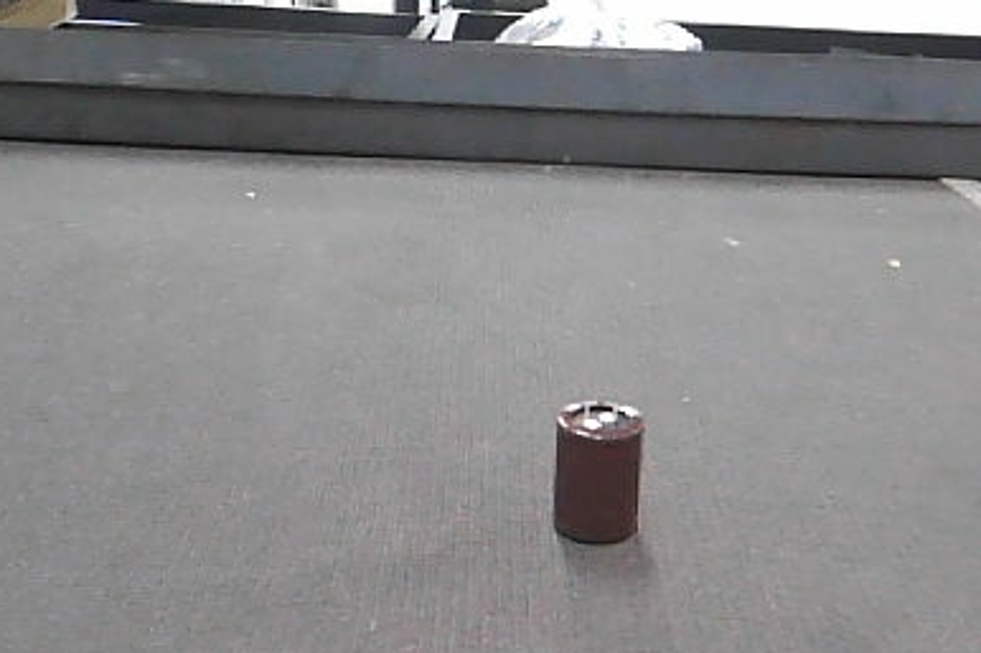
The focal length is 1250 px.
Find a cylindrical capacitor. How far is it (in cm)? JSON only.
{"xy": [601, 433], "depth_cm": 41.5}
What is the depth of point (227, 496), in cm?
44.3
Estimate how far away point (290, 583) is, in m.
0.394
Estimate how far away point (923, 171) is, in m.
0.912
